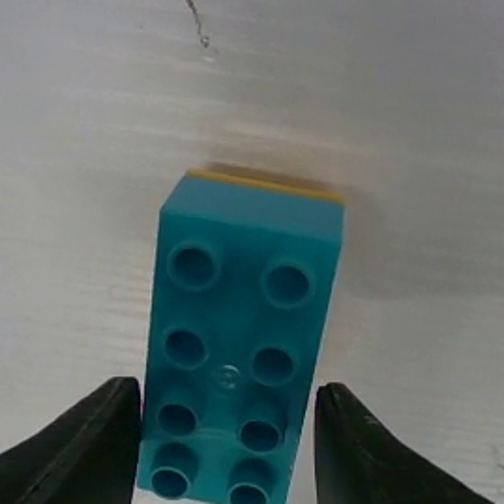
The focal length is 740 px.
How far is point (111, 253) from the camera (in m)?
0.17
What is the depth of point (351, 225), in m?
0.16
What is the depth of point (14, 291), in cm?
17.9
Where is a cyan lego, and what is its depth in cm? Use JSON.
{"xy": [246, 253], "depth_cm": 12.4}
